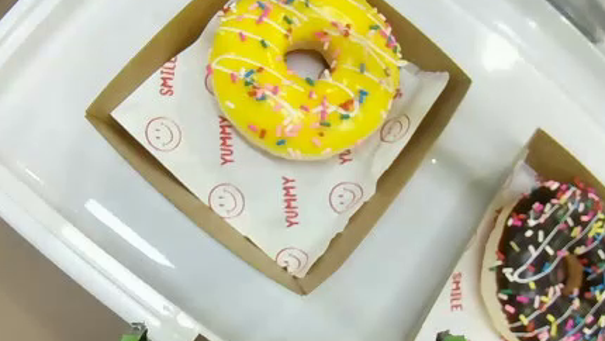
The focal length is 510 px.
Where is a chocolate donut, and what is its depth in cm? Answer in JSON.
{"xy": [553, 276], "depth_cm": 21.9}
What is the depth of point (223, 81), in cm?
22.9
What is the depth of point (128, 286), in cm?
21.9
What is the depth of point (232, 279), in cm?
24.2
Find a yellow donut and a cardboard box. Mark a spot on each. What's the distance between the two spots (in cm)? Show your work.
Yellow donut: at (310, 119), depth ≈ 22.5 cm
Cardboard box: at (182, 31), depth ≈ 24.0 cm
Difference in the image plane ≈ 7.7 cm
Depth difference = 24.0 - 22.5 = 1.5 cm
Straight-line distance = sqrt(difference in the image plane^2 + depth difference^2) = sqrt(7.7^2 + 1.5^2) = 7.8 cm
